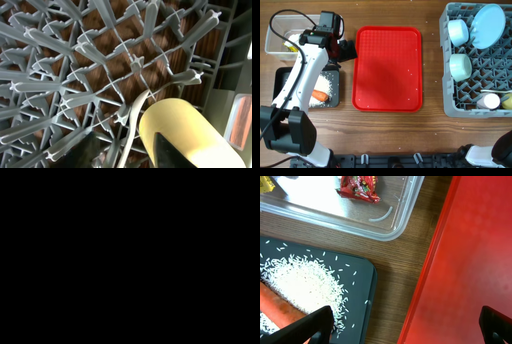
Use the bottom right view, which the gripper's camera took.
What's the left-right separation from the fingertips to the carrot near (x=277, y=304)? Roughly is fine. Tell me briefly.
My estimate is 7 inches to the left.
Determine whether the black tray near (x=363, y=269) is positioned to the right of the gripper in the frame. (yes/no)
no
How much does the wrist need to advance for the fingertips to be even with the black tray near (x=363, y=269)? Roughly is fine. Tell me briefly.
Something like 5 inches.
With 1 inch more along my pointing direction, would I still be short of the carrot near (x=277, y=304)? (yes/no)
yes
